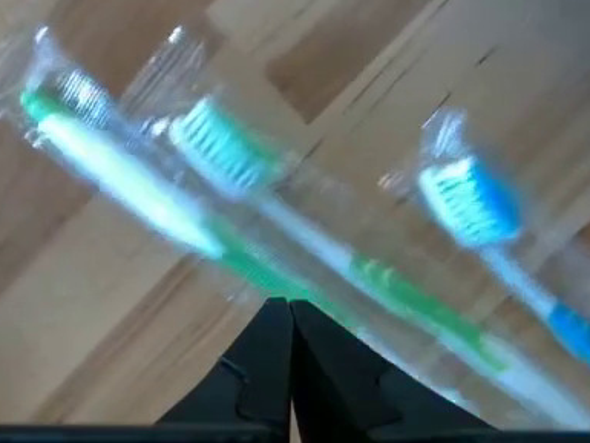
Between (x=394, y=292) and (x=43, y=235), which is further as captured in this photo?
(x=394, y=292)

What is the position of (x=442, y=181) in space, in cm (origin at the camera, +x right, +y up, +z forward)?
(4.2, 1.2, 15.2)

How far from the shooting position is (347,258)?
157 millimetres

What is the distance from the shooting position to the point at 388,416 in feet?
0.195

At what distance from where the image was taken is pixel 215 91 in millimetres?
141

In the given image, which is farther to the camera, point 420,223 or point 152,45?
point 420,223

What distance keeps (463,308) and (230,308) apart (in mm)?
76

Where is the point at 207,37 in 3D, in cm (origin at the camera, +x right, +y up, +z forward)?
(-2.5, 5.1, 13.8)

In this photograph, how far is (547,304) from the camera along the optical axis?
17.5 centimetres

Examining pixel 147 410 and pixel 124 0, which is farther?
pixel 147 410

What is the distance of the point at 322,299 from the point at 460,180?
54 mm

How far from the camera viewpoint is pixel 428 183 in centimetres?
15.4

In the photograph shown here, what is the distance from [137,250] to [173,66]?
0.054 m

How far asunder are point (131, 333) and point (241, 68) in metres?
0.087

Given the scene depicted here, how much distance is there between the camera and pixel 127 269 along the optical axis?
0.146 meters

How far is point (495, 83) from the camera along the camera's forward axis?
0.157 metres

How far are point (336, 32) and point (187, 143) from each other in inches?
2.08

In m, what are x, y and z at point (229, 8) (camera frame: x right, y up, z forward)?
(-0.019, 0.059, 0.138)

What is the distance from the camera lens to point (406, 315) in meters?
0.163

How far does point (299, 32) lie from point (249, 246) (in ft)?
0.206

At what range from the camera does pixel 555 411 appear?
181 millimetres
